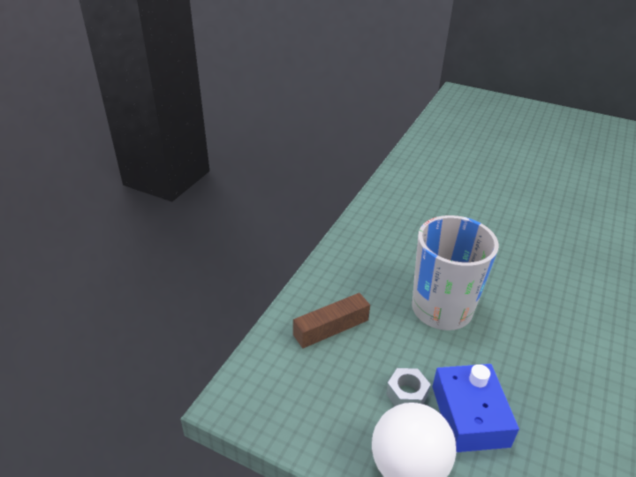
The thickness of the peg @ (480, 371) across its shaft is 1.5 centimeters.
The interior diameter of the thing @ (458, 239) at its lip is 6.7 centimeters.
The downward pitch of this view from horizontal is 39 degrees.
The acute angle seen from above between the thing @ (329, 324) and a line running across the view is 30 degrees.
